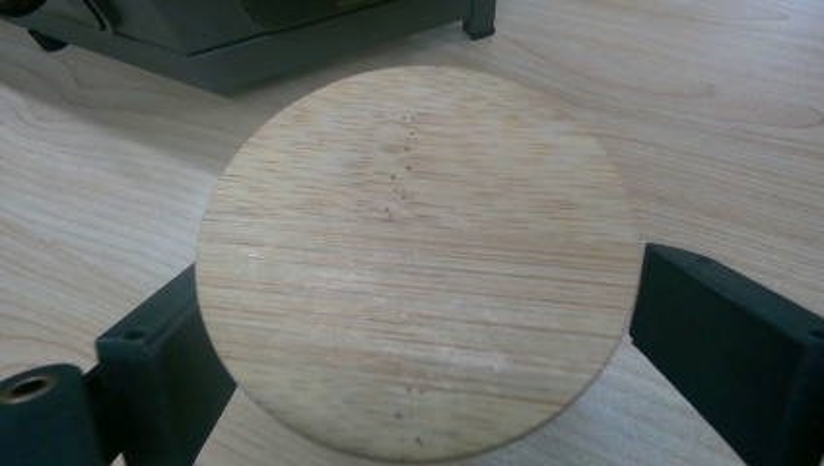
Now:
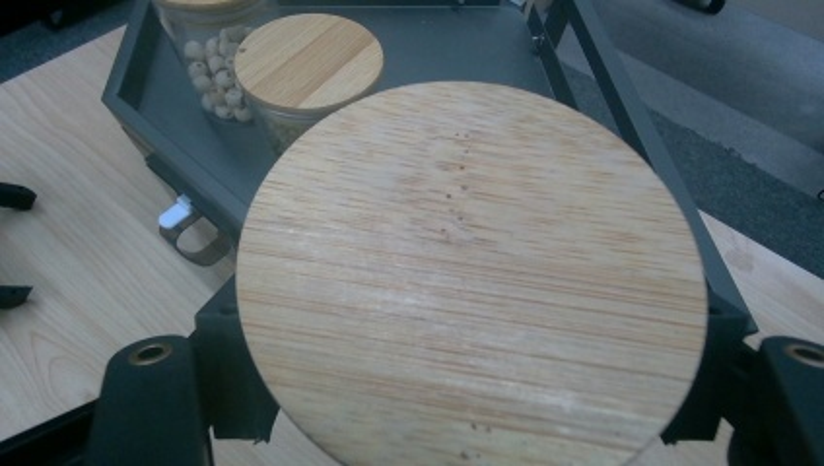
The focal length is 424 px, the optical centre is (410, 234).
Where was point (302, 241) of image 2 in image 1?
moved
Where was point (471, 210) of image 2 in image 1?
moved
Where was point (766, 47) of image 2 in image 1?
out of view
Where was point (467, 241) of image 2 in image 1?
moved
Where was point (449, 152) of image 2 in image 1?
moved
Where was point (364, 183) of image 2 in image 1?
moved
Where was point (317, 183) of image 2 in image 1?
moved
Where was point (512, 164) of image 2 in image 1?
moved
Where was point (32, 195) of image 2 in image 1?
out of view
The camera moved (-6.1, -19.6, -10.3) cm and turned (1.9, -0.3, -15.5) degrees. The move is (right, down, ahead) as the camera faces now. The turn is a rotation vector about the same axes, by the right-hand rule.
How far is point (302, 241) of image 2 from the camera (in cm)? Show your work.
In image 1: it moved, so can't triangulate
Depth by eye ≈ 5.5 cm
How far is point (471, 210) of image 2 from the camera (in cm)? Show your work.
In image 1: it moved, so can't triangulate
Depth by eye ≈ 5.6 cm
